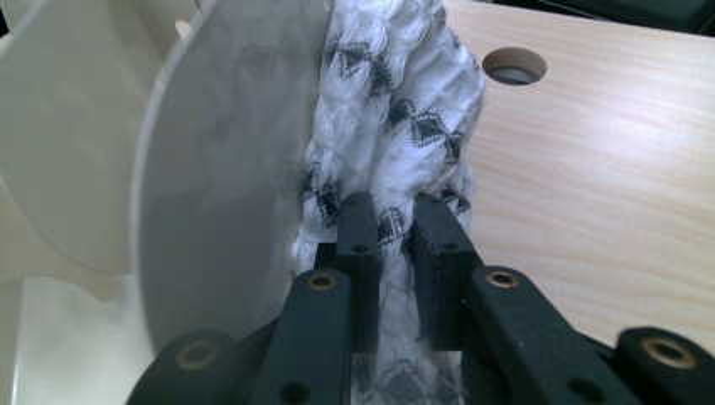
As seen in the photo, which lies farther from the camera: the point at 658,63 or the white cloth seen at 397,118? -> The more distant is the point at 658,63.
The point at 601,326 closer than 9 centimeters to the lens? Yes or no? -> No
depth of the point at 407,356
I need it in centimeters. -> Maybe 9.2 centimeters.
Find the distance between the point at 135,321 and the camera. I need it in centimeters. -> Maybe 21.2 centimeters.
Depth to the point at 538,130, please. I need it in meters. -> Estimated at 0.256 meters.
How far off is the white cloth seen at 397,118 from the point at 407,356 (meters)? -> 0.068 meters
